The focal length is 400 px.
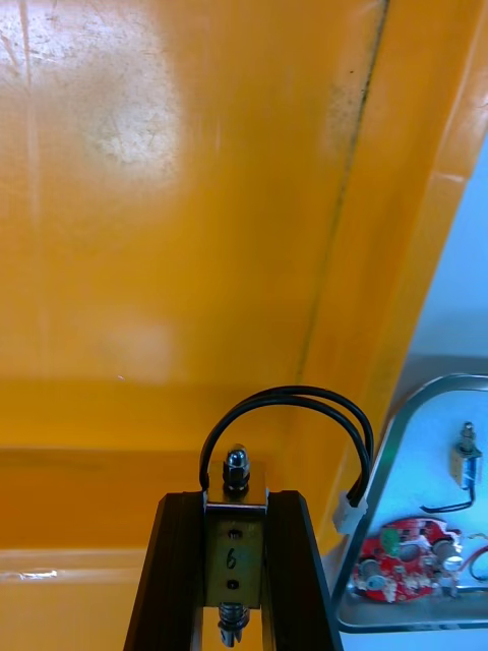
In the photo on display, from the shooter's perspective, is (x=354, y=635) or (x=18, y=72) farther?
(x=354, y=635)

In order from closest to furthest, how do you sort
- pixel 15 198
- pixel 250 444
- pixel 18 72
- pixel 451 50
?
pixel 451 50 < pixel 18 72 < pixel 15 198 < pixel 250 444

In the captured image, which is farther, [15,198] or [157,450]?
[157,450]

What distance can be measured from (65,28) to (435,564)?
1.438 ft

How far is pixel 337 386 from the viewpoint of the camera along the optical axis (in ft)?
0.680

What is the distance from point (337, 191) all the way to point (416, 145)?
2.27 inches

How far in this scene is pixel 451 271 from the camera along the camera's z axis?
23.5 cm

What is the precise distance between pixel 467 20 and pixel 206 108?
105mm

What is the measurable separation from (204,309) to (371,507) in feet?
0.607

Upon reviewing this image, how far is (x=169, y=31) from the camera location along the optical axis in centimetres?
17.2

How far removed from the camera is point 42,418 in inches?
9.59

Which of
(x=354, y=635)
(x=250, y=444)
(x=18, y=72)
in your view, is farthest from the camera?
(x=354, y=635)

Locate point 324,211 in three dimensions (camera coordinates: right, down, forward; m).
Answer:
(0.048, -0.055, 0.211)

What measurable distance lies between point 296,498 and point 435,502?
0.914ft

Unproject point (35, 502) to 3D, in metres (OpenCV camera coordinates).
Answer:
(-0.112, 0.105, 0.222)

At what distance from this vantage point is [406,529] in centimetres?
31.6

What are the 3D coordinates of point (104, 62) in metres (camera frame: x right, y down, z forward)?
(-0.057, -0.111, 0.173)

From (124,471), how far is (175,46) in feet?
0.766

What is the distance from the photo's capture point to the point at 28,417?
0.242 metres

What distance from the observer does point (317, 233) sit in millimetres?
216

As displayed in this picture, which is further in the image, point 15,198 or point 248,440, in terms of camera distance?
point 248,440

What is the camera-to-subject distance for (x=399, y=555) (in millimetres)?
323

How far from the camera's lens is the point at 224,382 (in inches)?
9.78
